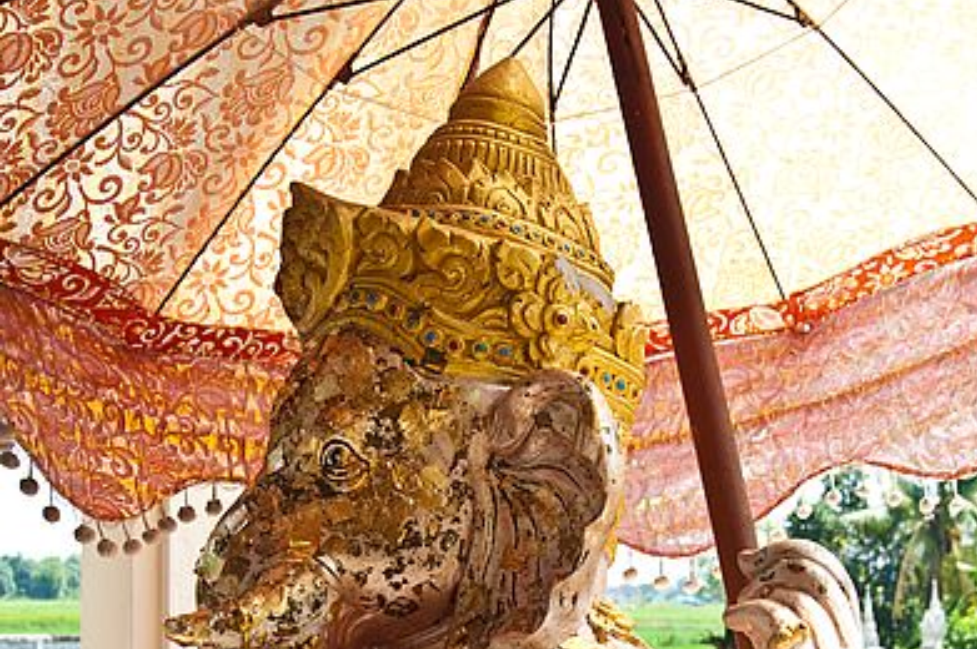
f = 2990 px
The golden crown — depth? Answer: Approx. 213 cm
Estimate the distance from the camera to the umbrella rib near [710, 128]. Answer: Approx. 274 cm
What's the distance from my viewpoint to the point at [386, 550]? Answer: Approx. 215 cm
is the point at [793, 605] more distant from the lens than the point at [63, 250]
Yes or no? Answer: No
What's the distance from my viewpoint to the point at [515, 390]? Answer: Approx. 211 cm
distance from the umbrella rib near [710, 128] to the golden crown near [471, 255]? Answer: Approx. 68 cm
